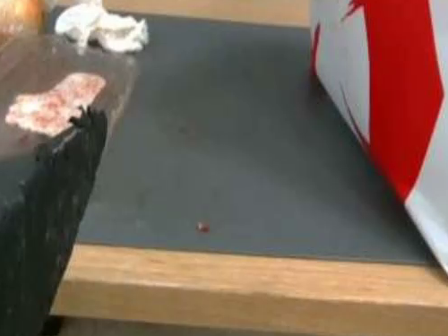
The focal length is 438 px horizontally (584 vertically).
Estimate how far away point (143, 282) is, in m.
0.259
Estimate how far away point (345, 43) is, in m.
0.349
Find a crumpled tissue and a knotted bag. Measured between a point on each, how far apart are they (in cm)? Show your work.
Crumpled tissue: at (100, 26), depth: about 51.5 cm
Knotted bag: at (2, 5), depth: about 48.7 cm
Difference in the image plane: about 10.2 cm
Depth difference = 51.5 - 48.7 = 2.8 cm
Straight-line distance = sqrt(difference in the image plane^2 + depth difference^2) = sqrt(10.2^2 + 2.8^2) = 10.6 cm
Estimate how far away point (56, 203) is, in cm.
10.0
